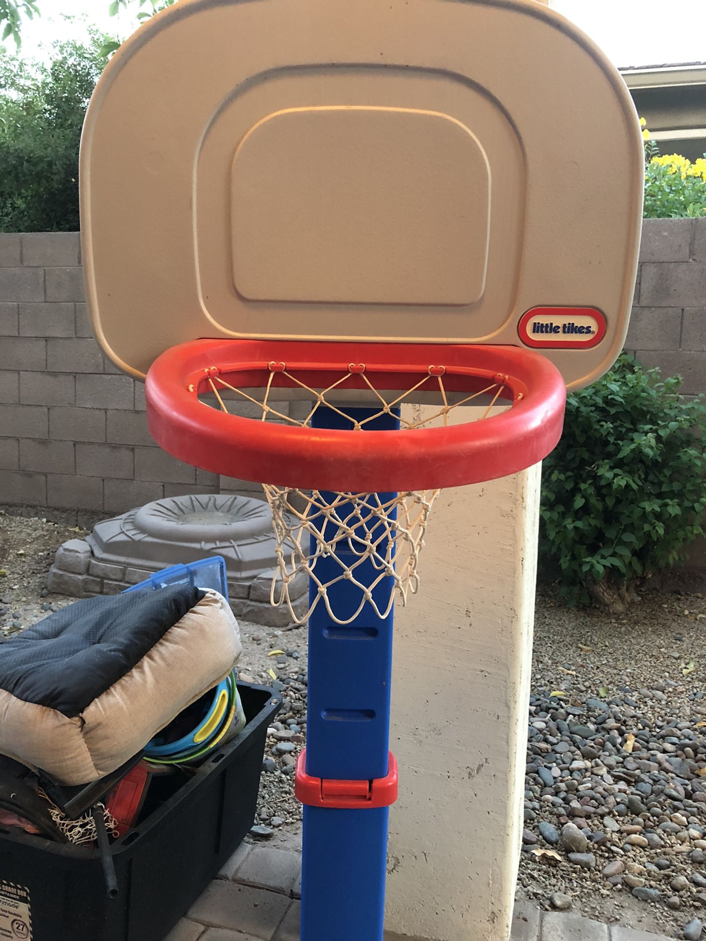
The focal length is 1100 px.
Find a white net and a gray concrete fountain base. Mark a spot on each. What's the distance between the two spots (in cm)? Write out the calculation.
White net: pixel (351, 520), depth ~ 95.0 cm
Gray concrete fountain base: pixel (183, 545), depth ~ 202.7 cm
Gap across the image ~ 32.4 cm
Depth gap = 202.7 - 95.0 = 107.7 cm
Straight-line distance = sqrt(gap across the image**2 + depth gap**2) = sqrt(32.4**2 + 107.7**2) = 112.5 cm
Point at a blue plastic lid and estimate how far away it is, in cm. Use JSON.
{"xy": [191, 576], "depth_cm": 133.8}
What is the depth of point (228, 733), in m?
1.208
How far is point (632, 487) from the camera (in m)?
1.906
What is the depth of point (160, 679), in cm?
107.0
